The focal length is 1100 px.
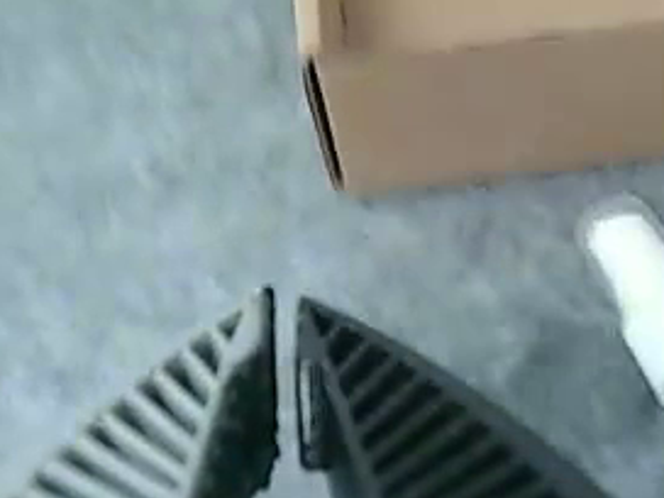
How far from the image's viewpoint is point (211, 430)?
102 millimetres

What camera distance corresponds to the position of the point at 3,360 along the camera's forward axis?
9.81 inches

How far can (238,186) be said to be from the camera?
0.257 metres

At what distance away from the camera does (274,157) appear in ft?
0.850

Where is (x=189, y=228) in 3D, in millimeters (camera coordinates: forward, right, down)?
(255, -33, -5)

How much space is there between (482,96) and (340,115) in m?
0.030

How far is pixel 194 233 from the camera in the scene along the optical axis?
25.4cm

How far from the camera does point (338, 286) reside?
9.45 inches

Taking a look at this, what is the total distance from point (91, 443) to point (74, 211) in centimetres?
17.0

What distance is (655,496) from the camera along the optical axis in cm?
20.9

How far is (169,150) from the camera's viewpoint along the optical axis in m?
0.266

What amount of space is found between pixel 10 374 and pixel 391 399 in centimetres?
15.8

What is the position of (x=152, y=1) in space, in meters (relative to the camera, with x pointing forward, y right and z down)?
(0.289, -0.047, -0.065)

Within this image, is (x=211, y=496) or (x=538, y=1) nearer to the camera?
(x=211, y=496)

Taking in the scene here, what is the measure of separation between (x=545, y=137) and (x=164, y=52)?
10.4cm

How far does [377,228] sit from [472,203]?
0.072 feet

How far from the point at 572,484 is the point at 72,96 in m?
0.213

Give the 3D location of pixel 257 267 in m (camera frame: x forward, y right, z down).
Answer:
(0.246, -0.016, 0.004)

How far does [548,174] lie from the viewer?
24.3cm

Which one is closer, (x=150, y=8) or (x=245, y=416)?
(x=245, y=416)
